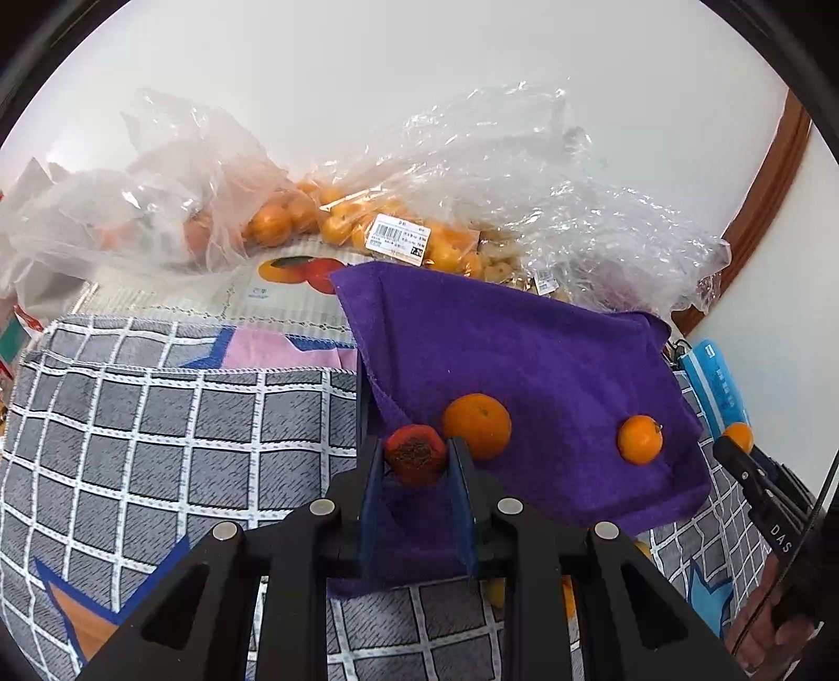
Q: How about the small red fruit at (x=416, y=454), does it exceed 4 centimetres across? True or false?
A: false
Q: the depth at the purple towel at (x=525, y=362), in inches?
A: 10.2 inches
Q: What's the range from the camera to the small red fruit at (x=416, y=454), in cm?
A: 11.2 centimetres
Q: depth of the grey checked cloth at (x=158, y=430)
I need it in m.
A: 0.145 metres
